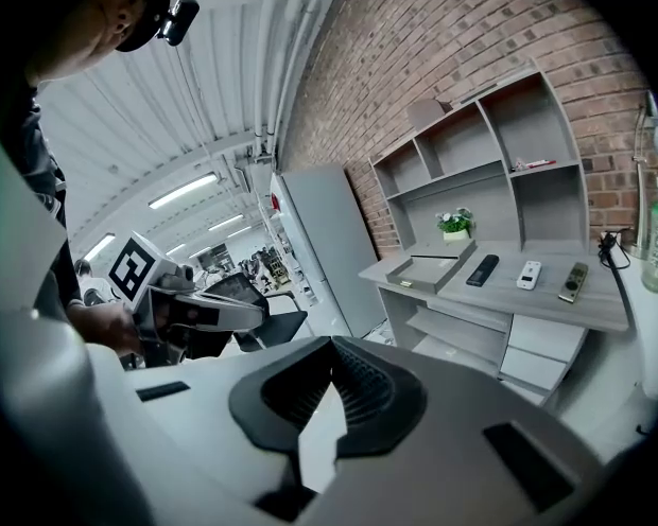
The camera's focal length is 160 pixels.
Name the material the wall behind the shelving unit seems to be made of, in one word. Brick
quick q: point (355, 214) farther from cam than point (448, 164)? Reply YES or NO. YES.
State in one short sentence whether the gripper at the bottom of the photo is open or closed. The gripper looks partly open, with a gap between its black fingers.
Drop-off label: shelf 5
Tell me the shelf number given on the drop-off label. Shelf 5
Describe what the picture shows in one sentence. A wide-angle view past a gripper's black fingers shows a grey desk with shelves, a small potted plant and remote controls on it, with a person holding a device on the left and an office-like space behind.
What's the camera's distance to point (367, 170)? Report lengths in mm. Roughly 1058 mm.
